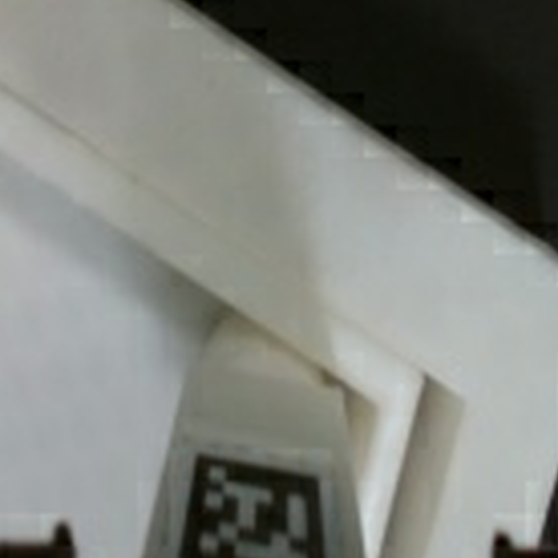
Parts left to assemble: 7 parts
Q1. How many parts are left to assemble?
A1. 7 parts

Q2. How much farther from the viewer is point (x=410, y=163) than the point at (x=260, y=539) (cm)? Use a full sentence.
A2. How much farther point (x=410, y=163) is than the point at (x=260, y=539) from the camera: 3.2 centimeters.

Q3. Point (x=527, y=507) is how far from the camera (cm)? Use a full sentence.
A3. From where the picture was taken, point (x=527, y=507) is about 13.2 centimeters away.

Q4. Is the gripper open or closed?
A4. The gripper looks open, with its dark tips far apart at the bottom left and bottom right edges.

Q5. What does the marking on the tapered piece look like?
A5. It is a blocky black and white pattern of squares, like a printed tag.

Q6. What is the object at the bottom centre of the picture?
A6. It is a pale, tapered piece with a square printed code on it.

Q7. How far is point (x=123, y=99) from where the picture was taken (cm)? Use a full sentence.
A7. Measured from the camera, point (x=123, y=99) is 12.2 centimeters away.

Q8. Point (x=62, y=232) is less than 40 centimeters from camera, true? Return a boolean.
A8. True

